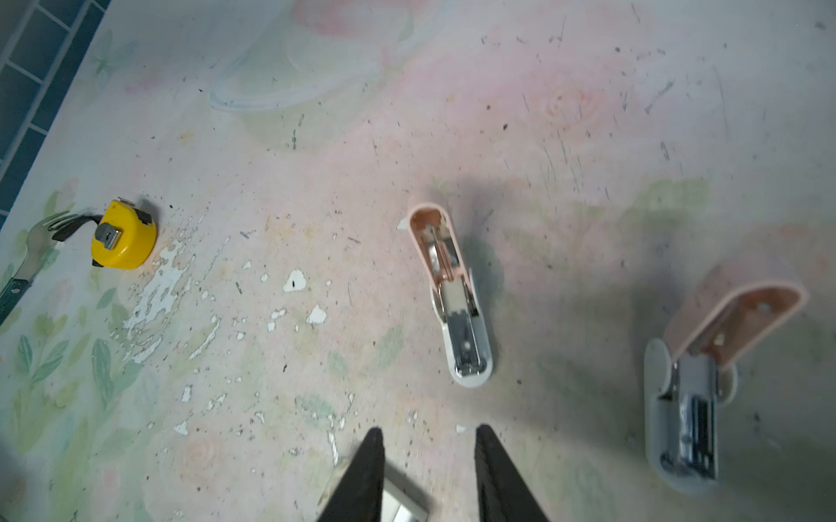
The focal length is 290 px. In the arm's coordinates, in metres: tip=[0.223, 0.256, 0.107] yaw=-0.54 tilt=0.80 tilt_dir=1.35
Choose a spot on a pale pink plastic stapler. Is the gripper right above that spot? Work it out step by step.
Pale pink plastic stapler: at (750, 294)
Where the gripper would land: (470, 403)
Gap right in the picture ~ 0.119 m
Gap up in the picture ~ 0.045 m
Picture right, in the arm's axes = (cos(yaw), sin(yaw)) = (cos(-0.54), sin(-0.54)) = (0.858, -0.514)
Picture up, in the arm's axes = (-sin(yaw), cos(yaw)) = (0.514, 0.858)
Move = gap right * picture right + gap up * picture up = 0.119 * (0.858, -0.514) + 0.045 * (0.514, 0.858) = (0.125, -0.023) m
Goal = tip + move = (0.223, 0.256) + (0.125, -0.023) = (0.348, 0.233) m
Distance to move = sqrt(0.125**2 + (-0.023)**2) = 0.127 m
Lined up (within 0.02 m)? 0.127 >= 0.02, so no
